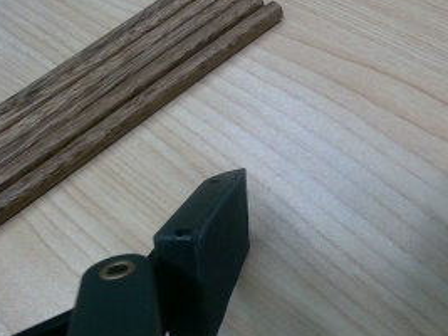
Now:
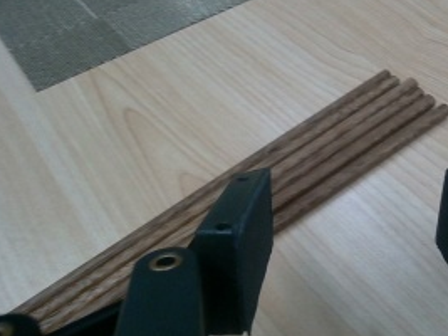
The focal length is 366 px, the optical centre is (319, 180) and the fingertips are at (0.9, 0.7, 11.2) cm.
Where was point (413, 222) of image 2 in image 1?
[226, 157]
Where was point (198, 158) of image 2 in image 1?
out of view
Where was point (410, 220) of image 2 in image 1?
[222, 155]
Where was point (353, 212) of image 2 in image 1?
[143, 157]
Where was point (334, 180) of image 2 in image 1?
[113, 119]
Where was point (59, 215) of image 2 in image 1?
out of view
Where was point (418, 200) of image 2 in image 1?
[236, 128]
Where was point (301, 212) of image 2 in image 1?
[61, 168]
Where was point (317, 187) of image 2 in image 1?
[88, 131]
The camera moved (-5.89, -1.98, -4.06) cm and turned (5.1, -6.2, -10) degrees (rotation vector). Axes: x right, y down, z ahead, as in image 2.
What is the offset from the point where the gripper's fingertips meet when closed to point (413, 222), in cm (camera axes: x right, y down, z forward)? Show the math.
In image 1: (226, 157)
Lens distortion: small
Corrected for the turn = (226, 157) rotated by (-5.1, 6.2, 10) degrees = (270, 178)
Parallax in x = 270 - 413 = -143 px
Pixels from centre = 270 - 319 = -49 px
Depth = (focal length * move right - pixels from centre * move ahead) / parallax = (366 * (-5.89) - (-49) * (-4.06)) / (-143) = (-2155.74 - 198.94) / (-143) = -2354.68 / (-143) = 16.5 cm
Right of the camera = (x - centre x) * depth / focal length = (413 - 319) * 16.5 / 366 = 4.2 cm
Down from the camera = (y - centre y) * depth / focal length = (222 - 180) * 16.5 / 366 = 1.9 cm
From the fingertips = (right, down, depth) - fingertips = (4.2, 1.9, 16.5) - (0.9, 0.7, 11.2) = (3.3, 1.2, 5.3) cm
If I closed now, would that point be between the fingertips? no
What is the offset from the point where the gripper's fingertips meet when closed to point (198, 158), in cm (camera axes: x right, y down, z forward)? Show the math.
In image 1: out of view, so can't triangulate
Depth by eye: about 18.2 cm
Right of the camera = (x - centre x) * depth / focal length = (198 - 319) * 18.2 / 366 = -6.0 cm
Down from the camera = (y - centre y) * depth / focal length = (158 - 180) * 18.2 / 366 = -1.1 cm
From the fingertips = (right, down, depth) - fingertips = (-6.0, -1.1, 18.2) - (0.9, 0.7, 11.2) = (-6.9, -1.8, 7.0) cm
If I closed now, would that point be between the fingertips? no
